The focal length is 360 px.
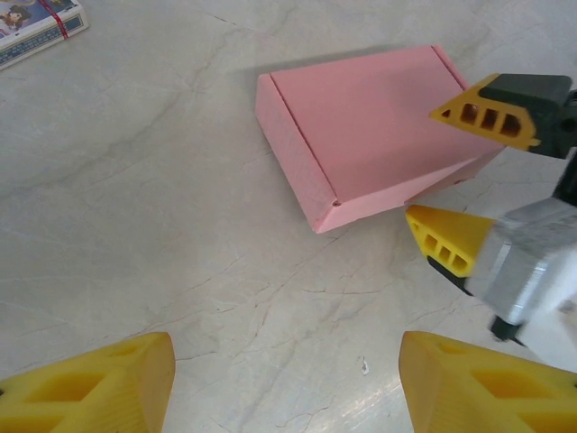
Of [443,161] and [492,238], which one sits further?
[443,161]

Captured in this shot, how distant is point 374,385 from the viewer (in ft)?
0.805

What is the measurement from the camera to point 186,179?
24.0 centimetres

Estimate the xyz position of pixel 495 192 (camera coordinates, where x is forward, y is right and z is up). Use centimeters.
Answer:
(31.7, 19.1, 2.3)

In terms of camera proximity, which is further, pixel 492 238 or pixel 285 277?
pixel 285 277

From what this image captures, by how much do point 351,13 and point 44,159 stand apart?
0.274 metres

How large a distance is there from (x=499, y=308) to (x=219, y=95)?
220 mm

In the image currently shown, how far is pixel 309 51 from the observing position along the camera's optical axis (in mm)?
293

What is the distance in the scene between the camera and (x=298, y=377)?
0.761ft

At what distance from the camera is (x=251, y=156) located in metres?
0.257

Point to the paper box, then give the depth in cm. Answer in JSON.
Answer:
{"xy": [361, 135], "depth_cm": 22.5}

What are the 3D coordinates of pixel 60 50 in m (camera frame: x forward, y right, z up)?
(0.235, -0.149, 0.113)

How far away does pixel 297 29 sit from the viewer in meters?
0.295

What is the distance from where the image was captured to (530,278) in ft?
0.429

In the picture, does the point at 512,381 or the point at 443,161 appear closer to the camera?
the point at 512,381

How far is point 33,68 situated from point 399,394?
0.332 metres

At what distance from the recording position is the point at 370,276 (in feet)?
0.863

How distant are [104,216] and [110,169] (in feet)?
0.104
